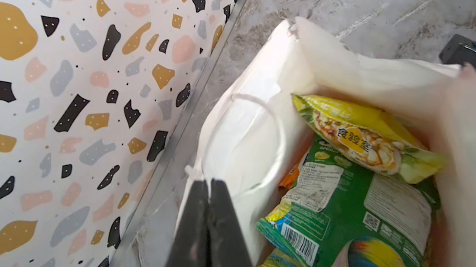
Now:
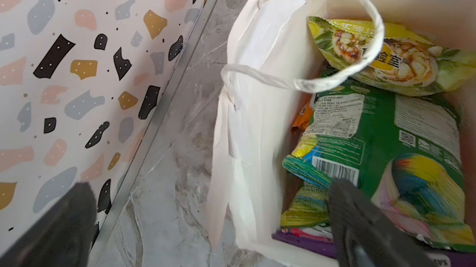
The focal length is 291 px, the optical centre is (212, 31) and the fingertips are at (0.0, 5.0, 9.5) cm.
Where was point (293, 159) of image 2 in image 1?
[265, 223]
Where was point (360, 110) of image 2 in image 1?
[335, 184]
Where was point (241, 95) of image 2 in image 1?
[215, 170]
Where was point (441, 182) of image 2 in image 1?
out of view
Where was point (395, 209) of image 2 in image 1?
out of view
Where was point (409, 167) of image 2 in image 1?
[365, 250]
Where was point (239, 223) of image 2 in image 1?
out of view
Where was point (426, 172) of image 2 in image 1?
[380, 258]
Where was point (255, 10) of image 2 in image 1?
[229, 101]
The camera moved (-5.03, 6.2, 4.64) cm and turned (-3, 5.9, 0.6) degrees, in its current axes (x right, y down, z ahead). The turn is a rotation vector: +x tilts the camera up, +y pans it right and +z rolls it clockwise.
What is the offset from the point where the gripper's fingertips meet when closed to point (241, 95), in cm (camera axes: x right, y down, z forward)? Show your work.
Match in image 1: (215, 170)
Lens distortion: small, but non-square pixels can throw off triangulation
Depth ≈ 19.3 cm
Right of the camera ≈ 1.9 cm
Down from the camera ≈ 4.0 cm
Offset = (right, down, depth) − fingertips = (1.9, 4.0, 19.3) − (0.0, 5.0, 9.5) = (1.9, -1.0, 9.8) cm
Between the fingers? no
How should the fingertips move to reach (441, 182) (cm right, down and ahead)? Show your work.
Match in image 1: out of view, so can't triangulate
Depth ≈ 21.6 cm
Right of the camera ≈ 17.1 cm
Down from the camera ≈ 10.5 cm
Offset = (right, down, depth) − fingertips = (17.1, 10.5, 21.6) − (0.0, 5.0, 9.5) = (17.1, 5.5, 12.1) cm
Between the fingers? no
